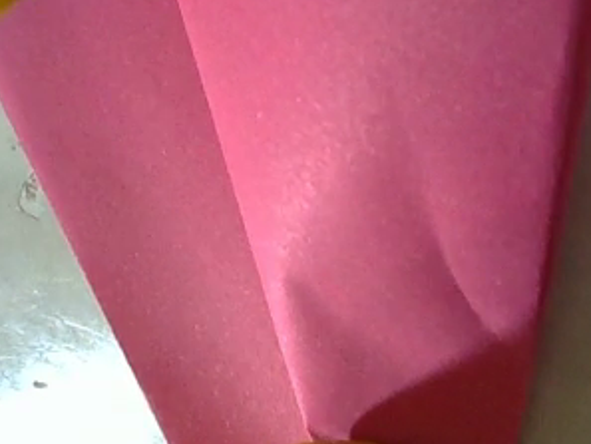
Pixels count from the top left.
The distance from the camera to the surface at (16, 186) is 122 mm.
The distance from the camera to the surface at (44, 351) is 132 mm.
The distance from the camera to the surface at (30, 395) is 139 mm.
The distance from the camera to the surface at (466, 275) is 73 mm.
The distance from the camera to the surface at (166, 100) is 90 mm.
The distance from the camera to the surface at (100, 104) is 98 mm.
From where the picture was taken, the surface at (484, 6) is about 62 mm away.
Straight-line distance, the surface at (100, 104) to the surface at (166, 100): 12 mm.
